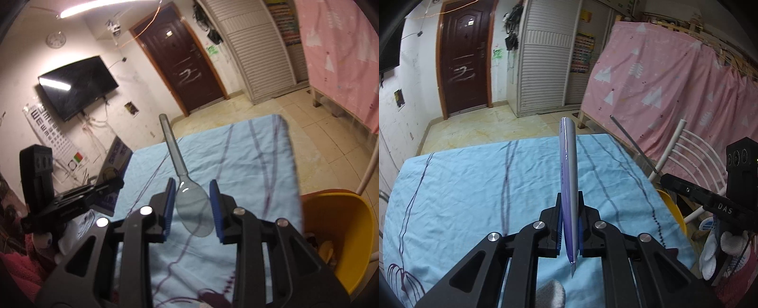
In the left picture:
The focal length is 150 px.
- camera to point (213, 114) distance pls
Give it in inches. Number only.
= 88.0
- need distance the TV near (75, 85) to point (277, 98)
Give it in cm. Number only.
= 243.6
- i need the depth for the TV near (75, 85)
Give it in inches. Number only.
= 38.9
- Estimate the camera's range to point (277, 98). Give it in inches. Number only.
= 66.4
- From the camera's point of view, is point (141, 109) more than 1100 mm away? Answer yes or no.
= Yes.
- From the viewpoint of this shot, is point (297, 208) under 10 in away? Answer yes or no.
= Yes.
